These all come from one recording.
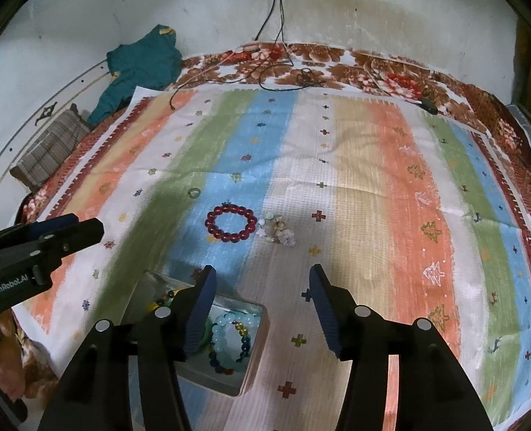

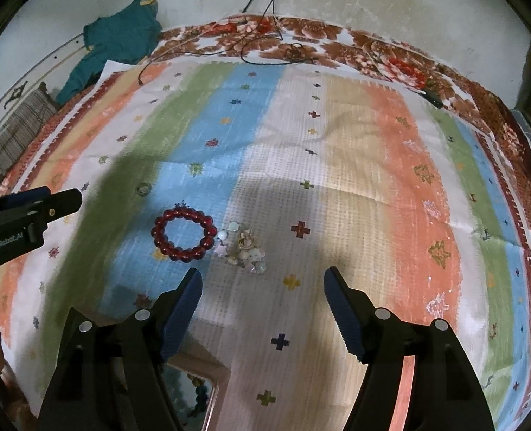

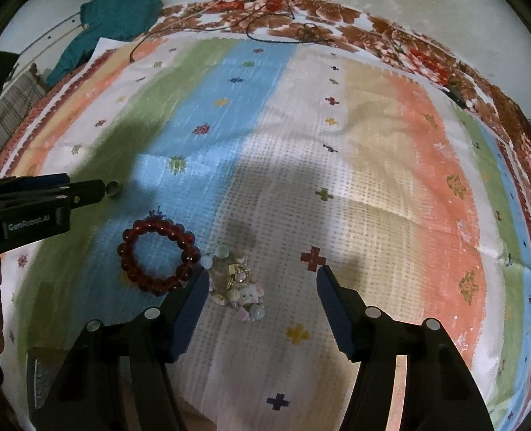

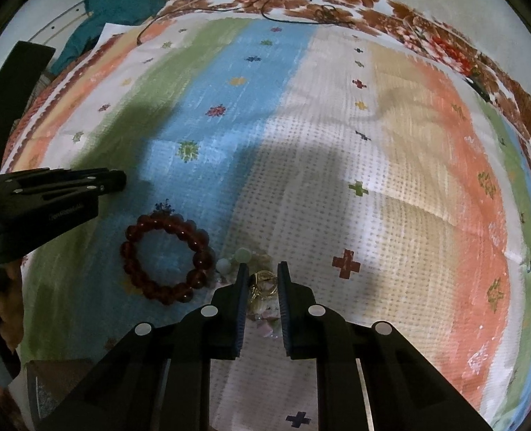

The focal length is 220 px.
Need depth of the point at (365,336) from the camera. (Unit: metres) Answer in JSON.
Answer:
{"value_m": 0.065}
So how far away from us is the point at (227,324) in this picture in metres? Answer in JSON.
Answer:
{"value_m": 0.072}
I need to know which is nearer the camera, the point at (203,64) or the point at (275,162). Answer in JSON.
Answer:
{"value": "point at (275,162)"}
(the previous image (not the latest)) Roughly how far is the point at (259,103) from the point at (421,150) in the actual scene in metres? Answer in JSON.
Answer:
{"value_m": 0.228}
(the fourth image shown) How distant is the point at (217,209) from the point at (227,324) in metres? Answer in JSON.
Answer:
{"value_m": 0.096}
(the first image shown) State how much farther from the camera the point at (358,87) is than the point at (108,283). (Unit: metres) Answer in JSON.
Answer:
{"value_m": 0.311}
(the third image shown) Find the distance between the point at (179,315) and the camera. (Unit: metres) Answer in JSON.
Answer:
{"value_m": 0.074}
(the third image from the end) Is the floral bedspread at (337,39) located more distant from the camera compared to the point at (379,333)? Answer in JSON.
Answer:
{"value": true}
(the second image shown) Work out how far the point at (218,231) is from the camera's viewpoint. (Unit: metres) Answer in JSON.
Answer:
{"value_m": 0.228}
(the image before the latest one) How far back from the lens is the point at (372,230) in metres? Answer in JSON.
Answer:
{"value_m": 0.174}
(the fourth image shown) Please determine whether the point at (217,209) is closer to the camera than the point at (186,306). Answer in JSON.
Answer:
{"value": false}
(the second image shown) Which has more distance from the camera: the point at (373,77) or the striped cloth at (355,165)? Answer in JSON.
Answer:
{"value": "point at (373,77)"}
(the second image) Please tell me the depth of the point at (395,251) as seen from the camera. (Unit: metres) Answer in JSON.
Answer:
{"value_m": 0.214}
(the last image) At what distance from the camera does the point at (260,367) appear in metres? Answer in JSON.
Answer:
{"value_m": 0.112}
